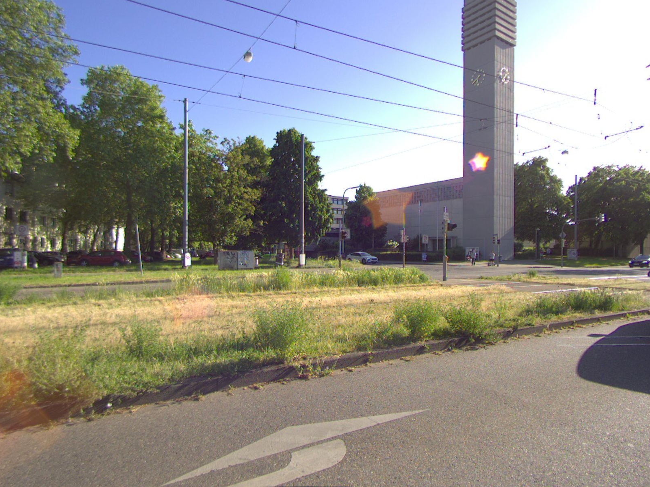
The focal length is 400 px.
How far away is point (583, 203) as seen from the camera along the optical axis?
7863 centimetres

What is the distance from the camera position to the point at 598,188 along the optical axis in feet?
218

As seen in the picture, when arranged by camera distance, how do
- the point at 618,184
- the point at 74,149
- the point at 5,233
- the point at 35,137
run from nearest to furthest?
the point at 35,137
the point at 74,149
the point at 5,233
the point at 618,184

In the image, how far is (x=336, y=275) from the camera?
50.0 ft

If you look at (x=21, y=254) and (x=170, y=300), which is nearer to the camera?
(x=170, y=300)

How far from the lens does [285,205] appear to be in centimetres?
4725

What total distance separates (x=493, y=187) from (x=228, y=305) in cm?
5549

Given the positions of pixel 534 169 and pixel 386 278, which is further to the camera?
pixel 534 169

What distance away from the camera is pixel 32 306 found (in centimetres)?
856

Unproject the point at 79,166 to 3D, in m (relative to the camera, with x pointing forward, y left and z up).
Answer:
(32.44, 20.32, 6.16)

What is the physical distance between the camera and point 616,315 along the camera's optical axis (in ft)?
28.8

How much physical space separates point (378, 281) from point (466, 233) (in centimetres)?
4873

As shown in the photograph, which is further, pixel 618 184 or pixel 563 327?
pixel 618 184

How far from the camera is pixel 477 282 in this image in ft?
54.2

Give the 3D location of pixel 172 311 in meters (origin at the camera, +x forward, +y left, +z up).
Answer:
(8.06, 3.12, -1.35)

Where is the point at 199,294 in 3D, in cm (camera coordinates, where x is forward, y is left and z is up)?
(1115, 355, -139)

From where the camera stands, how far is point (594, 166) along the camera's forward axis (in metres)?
77.4

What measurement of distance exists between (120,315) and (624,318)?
33.3 ft

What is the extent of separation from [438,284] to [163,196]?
30614 mm

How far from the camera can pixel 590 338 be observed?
668 cm

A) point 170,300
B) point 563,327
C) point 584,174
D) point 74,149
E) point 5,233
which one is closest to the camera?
point 563,327

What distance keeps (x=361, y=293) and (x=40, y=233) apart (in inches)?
2514

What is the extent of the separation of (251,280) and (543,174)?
68.5m
